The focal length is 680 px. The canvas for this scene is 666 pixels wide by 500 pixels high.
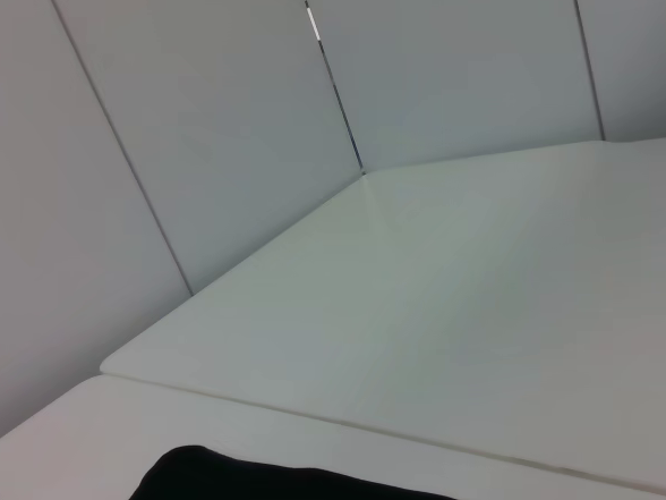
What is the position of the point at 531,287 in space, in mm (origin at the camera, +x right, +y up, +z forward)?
(179, -34, 622)

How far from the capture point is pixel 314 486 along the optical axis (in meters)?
0.472

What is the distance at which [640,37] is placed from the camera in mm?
825

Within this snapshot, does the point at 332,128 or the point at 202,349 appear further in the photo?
the point at 332,128

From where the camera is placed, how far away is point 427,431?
486mm

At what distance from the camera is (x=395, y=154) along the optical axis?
1.117 metres

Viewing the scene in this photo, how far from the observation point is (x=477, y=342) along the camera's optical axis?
0.570 metres

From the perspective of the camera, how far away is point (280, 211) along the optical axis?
105.3 cm

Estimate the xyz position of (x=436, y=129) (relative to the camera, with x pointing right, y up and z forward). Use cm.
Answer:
(15.8, 18.3, 104.8)

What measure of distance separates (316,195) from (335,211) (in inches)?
2.84

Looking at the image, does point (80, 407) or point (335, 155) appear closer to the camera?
point (80, 407)

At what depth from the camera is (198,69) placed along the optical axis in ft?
3.064

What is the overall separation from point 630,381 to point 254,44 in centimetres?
72.6

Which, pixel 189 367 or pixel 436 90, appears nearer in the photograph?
pixel 189 367

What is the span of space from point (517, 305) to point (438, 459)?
0.638 feet

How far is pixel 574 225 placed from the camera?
0.709m

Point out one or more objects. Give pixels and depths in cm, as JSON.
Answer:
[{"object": "shirt", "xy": [301, 497], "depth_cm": 46.6}]

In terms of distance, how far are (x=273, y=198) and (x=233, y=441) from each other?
1.751 ft
